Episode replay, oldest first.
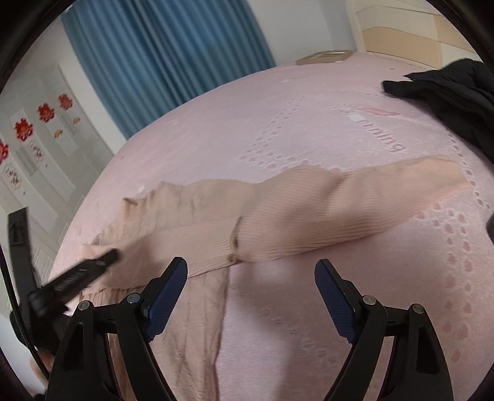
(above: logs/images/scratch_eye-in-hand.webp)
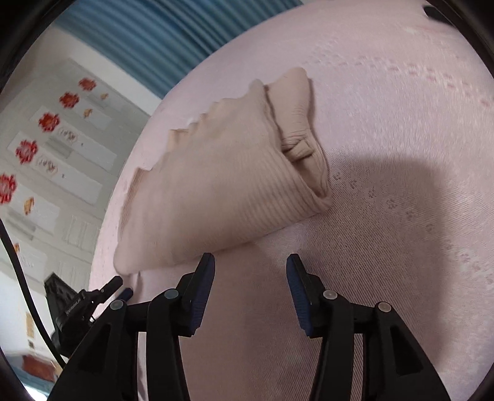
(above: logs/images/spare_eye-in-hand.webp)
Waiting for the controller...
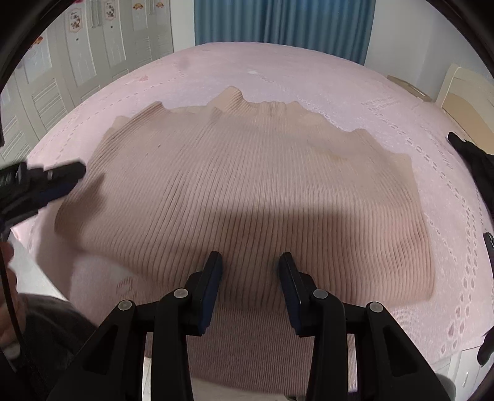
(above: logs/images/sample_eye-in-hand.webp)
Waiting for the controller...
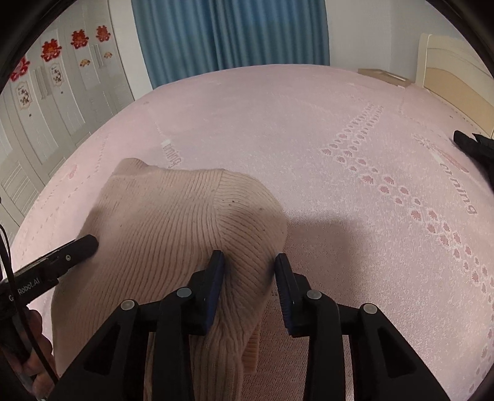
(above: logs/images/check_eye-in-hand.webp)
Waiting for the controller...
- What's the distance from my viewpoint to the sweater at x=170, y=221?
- 14.4 centimetres
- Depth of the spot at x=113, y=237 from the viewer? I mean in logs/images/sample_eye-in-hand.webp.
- 12.6 centimetres
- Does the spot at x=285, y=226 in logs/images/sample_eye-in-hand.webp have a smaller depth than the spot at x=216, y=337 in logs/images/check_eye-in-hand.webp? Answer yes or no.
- no
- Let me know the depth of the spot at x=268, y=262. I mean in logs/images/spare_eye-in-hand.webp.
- 13.7 centimetres
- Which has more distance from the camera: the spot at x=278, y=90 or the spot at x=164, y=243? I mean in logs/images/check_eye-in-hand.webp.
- the spot at x=278, y=90
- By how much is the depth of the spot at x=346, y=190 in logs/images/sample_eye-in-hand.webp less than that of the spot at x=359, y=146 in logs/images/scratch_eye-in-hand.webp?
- 11.5 centimetres
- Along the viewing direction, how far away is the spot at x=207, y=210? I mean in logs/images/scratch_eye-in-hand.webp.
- 27.0 centimetres
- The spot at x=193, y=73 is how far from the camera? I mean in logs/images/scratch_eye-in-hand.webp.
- 150.9 centimetres
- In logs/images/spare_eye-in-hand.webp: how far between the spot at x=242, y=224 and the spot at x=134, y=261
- 19.5 centimetres
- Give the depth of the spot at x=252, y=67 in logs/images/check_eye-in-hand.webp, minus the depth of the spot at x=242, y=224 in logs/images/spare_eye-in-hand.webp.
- 77.7 centimetres
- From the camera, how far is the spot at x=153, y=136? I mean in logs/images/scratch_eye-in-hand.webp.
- 83.7 centimetres
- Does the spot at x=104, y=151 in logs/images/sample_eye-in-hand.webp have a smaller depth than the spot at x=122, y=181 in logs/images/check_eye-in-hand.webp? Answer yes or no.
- yes
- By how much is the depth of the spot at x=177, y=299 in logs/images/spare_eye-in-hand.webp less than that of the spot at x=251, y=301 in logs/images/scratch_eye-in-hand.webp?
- 10.0 centimetres
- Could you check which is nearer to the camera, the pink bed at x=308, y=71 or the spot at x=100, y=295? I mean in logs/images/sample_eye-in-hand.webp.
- the spot at x=100, y=295
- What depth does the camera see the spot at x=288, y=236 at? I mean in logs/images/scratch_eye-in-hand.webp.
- 19.2 centimetres
